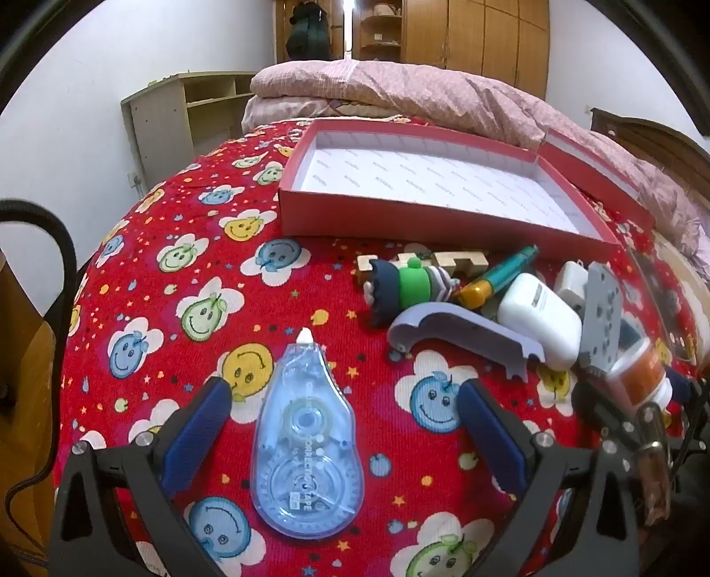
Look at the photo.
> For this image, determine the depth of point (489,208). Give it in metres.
Its depth is about 0.200 m.
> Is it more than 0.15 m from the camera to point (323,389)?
No
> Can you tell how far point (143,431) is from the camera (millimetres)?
Estimated at 90 mm.
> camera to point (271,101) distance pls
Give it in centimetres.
It's roughly 64.1 cm from the lens.
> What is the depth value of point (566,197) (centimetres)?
Depth: 20.9 cm.
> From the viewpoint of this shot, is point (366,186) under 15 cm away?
No
